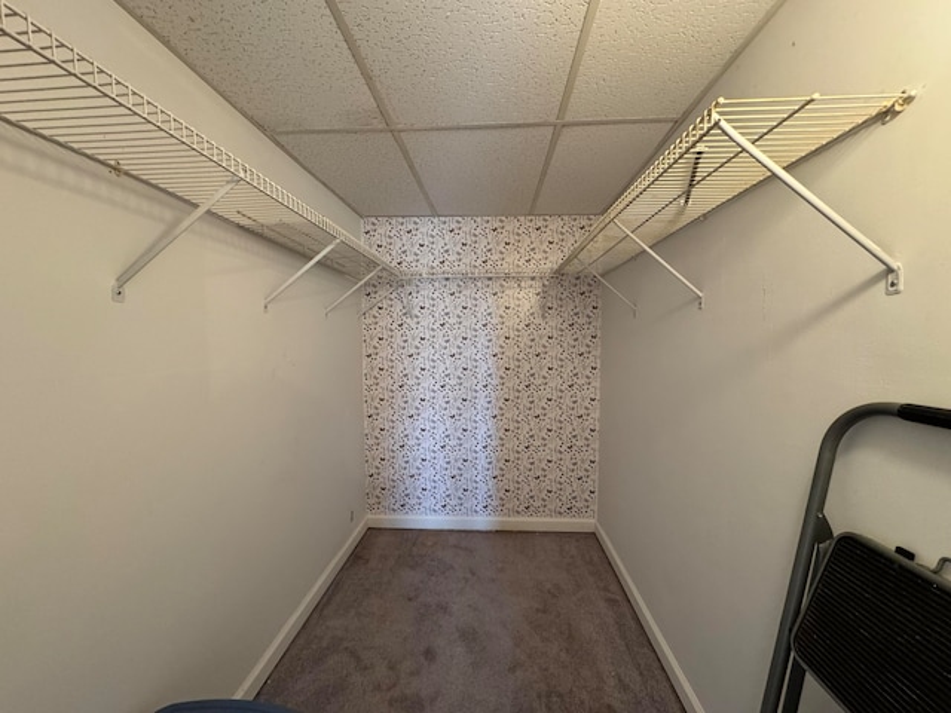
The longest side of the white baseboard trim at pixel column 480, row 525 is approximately 1.3 meters.
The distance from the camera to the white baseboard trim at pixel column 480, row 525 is 2.5 meters.
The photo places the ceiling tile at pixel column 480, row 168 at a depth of 1.8 meters.
